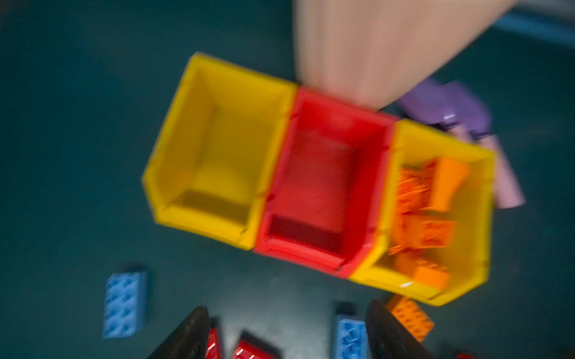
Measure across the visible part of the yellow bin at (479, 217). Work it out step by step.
True span ≈ 18.1 cm
Edges: (412, 297), (460, 142)
Apparent span = √((460 - 412)² + (297 - 142)²) = 162 px
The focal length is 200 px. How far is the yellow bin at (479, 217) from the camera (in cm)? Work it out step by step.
Depth = focal length · true span / apparent span = 200 · 18.1 / 162 = 22.3 cm
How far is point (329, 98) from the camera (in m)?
0.227
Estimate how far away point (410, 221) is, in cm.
25.5
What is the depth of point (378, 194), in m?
0.219
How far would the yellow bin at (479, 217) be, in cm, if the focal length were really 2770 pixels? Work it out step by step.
Depth = focal length · true span / apparent span = 2770 · 18.1 / 162 = 309.5 cm
